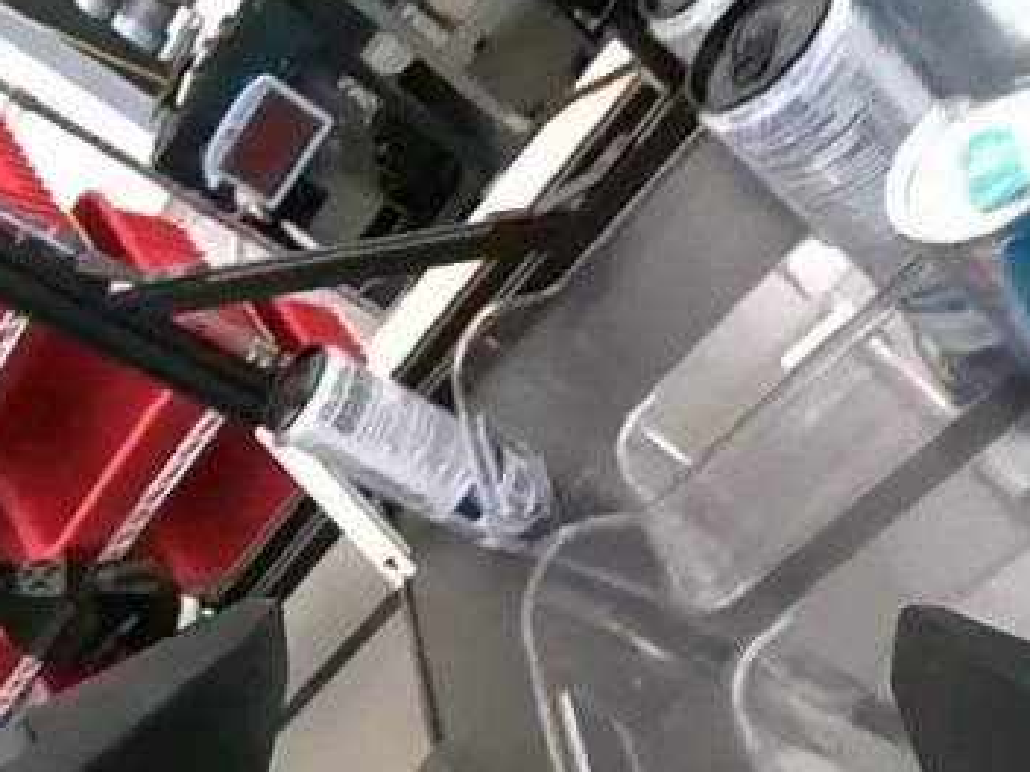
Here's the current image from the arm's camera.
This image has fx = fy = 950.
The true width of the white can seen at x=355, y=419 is 5.6 centimeters.
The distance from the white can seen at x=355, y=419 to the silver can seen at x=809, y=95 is 27.8 centimeters.
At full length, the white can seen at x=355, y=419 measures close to 16.7 centimeters.
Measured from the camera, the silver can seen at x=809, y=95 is 27.8 centimeters away.
